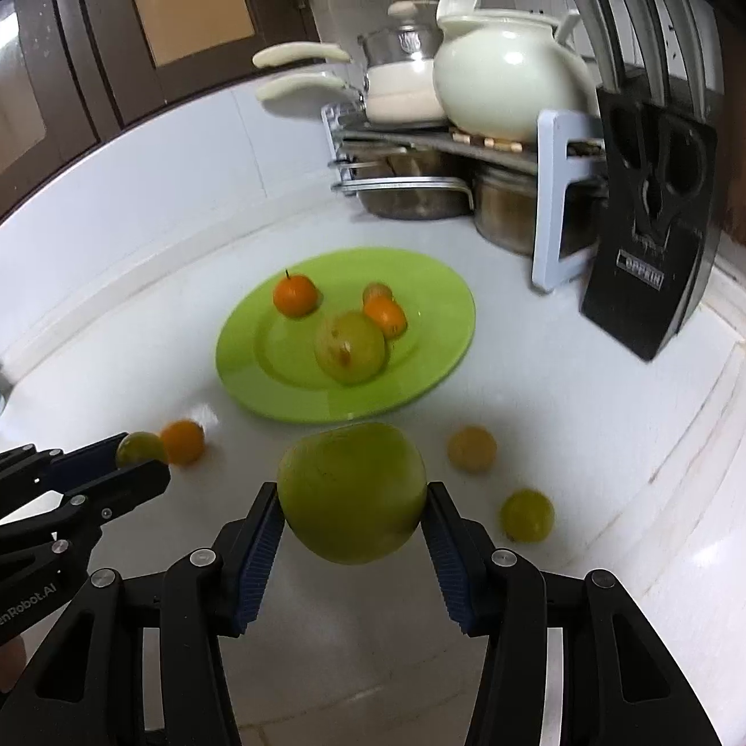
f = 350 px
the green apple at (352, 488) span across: 4.4cm
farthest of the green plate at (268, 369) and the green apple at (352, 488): the green plate
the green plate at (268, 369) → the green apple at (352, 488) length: 20.0cm
